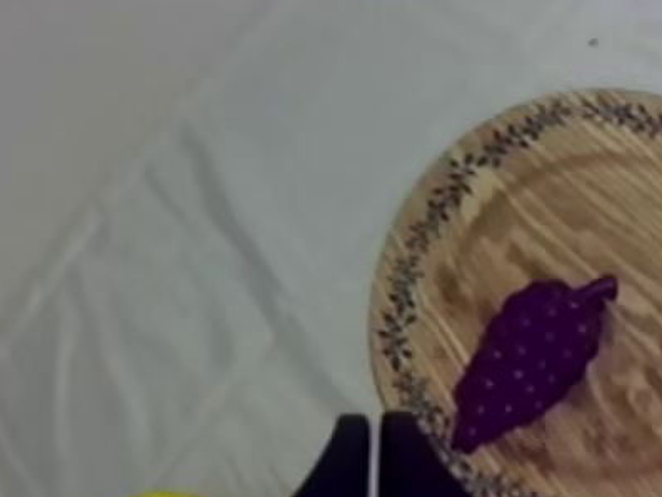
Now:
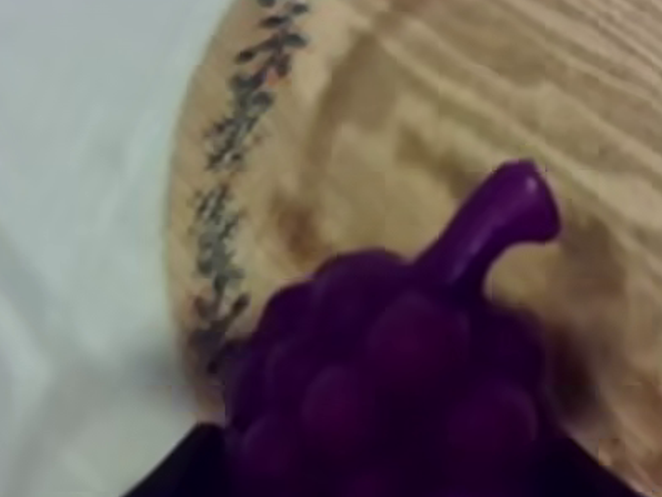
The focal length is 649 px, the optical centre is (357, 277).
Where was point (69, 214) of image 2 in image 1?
[308, 257]
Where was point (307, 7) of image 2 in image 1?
[474, 172]
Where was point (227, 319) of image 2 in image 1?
[401, 327]
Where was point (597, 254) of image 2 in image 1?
[601, 320]
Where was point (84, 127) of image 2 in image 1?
[329, 209]
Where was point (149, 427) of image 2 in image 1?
[333, 387]
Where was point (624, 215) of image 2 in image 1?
[618, 303]
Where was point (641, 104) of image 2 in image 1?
[636, 247]
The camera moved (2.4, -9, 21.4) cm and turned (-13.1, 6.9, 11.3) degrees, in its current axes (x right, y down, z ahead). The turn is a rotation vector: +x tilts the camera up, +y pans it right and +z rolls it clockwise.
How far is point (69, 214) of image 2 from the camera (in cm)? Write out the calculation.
Match in image 1: (308, 257)
Lens distortion: too large to triangulate
Depth ≈ 29.3 cm
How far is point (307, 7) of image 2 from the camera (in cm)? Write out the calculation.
Match in image 1: (474, 172)
Lens distortion: too large to triangulate
Depth ≈ 24.6 cm
